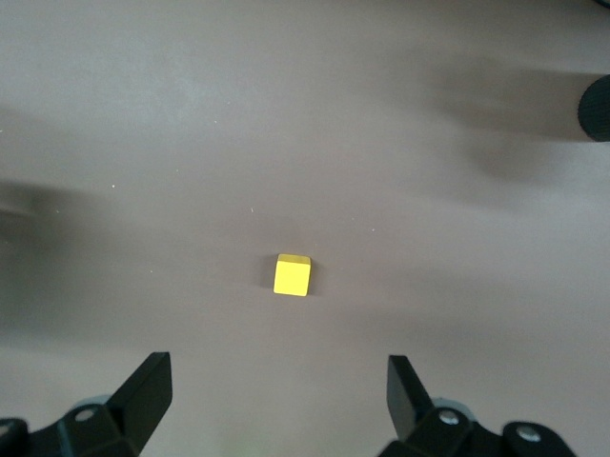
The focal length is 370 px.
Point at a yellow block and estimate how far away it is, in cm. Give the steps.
Pixel: (293, 268)
Edge pixels: (290, 294), (295, 255)
Span in pixels = sqrt((295 - 290)^2 + (294 - 255)^2) = 39 px
True span ≈ 6.1 cm
Distance from the camera = focal length * true span / span in pixels = 370 * 6.1 / 39 = 57.9 cm
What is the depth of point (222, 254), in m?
0.592
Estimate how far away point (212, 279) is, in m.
0.600
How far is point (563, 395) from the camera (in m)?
0.619
